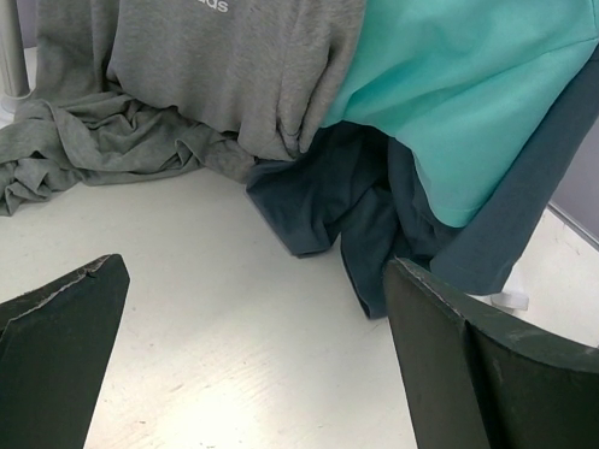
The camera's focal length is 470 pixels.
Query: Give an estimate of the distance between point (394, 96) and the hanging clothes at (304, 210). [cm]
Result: Roughly 18.2 cm in a straight line.
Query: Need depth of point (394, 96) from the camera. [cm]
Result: Approximately 37.1 cm.
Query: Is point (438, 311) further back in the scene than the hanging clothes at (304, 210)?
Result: no
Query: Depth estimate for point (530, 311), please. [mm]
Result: I'd estimate 547 mm.
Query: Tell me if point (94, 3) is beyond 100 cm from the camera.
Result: no
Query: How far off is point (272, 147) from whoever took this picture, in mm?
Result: It's about 461 mm away.
